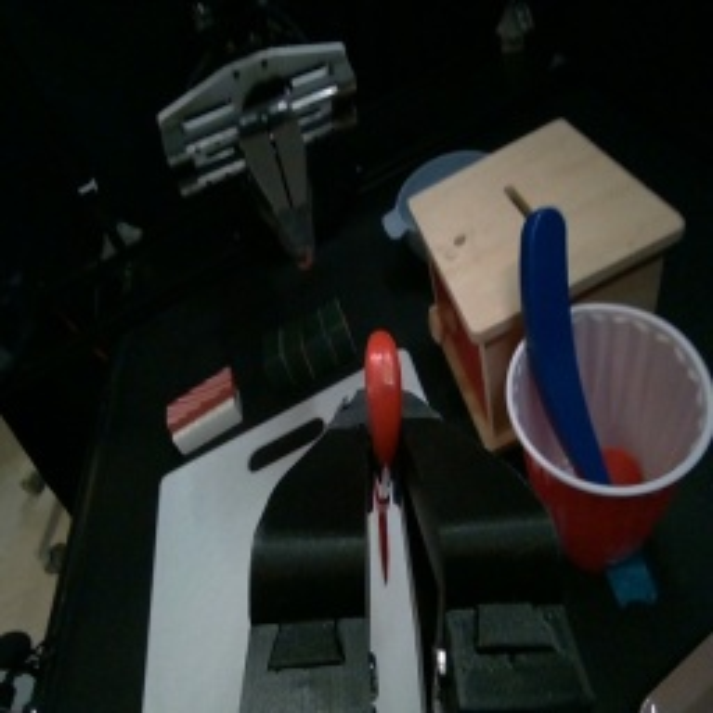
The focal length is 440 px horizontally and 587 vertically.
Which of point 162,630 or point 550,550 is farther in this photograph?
point 162,630

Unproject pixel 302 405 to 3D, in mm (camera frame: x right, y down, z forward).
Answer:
(-58, 38, 475)

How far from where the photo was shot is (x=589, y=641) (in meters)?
0.269

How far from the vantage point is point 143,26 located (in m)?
0.617

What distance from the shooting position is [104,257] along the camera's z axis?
0.757 meters

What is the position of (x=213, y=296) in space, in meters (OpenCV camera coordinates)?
(-0.221, -0.072, 0.678)

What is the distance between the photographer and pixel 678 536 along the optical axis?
28.1 centimetres

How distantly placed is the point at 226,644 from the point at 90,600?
16.8cm

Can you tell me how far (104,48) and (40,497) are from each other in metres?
1.708

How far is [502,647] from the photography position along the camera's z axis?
2.71 inches

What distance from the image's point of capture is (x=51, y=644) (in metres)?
0.392

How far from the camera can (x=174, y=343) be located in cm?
63.1

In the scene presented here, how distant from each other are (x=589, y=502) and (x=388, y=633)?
5.91 inches

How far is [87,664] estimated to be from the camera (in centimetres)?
36.8

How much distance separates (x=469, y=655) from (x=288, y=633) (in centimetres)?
2.9

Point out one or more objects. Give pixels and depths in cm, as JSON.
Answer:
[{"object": "red cup", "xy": [619, 435], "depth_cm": 29.4}, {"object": "blue utensil", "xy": [552, 307], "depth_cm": 26.3}]

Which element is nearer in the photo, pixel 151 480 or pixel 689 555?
pixel 689 555

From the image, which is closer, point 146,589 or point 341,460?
point 341,460
